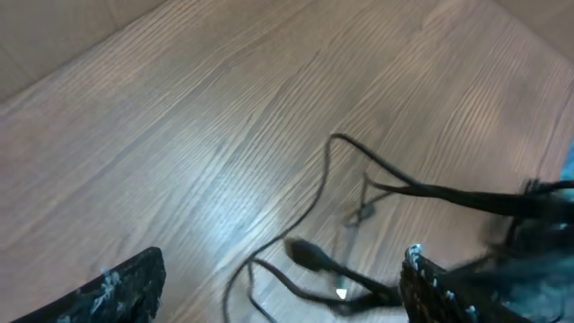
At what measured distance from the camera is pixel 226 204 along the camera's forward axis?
1.417 ft

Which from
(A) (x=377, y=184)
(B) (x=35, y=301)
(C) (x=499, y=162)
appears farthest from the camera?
(C) (x=499, y=162)

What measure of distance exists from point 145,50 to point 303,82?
271 mm

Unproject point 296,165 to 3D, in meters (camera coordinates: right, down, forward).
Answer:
(0.014, 0.006, 0.476)

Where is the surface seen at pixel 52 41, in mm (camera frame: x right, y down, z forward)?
(-331, -169, 406)

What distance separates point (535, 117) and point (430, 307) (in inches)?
30.67

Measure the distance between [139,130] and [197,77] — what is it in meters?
0.128

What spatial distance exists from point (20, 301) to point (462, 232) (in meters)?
0.648

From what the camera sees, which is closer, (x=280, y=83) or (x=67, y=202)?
(x=67, y=202)

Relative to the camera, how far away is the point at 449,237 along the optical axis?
50.1 cm

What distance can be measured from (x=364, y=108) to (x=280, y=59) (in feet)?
0.589

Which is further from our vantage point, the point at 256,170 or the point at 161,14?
the point at 161,14

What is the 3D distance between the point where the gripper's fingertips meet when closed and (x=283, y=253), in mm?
349

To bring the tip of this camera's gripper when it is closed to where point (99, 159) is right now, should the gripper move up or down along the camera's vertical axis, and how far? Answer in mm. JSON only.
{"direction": "up", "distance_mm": 38}

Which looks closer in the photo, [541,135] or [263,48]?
[263,48]

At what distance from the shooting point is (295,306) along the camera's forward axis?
41.0 centimetres

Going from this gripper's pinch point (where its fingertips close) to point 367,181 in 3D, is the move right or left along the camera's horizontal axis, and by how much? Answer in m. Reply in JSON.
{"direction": "right", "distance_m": 0.136}

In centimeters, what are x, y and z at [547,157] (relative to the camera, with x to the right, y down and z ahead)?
(55.5, -1.0, 61.6)

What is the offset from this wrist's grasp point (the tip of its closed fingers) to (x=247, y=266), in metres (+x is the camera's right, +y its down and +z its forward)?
(-0.057, 0.113, 0.316)

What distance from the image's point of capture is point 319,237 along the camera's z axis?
0.448 metres

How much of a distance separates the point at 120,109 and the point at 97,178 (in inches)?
4.32

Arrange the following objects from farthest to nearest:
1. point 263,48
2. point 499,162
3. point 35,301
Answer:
point 499,162, point 263,48, point 35,301

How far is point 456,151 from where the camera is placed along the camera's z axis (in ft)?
1.845

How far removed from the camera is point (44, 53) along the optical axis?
1.337 feet

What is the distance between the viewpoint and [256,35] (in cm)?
53.9

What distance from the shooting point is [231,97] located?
1.602 ft

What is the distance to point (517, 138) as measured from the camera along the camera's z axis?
2.005 feet
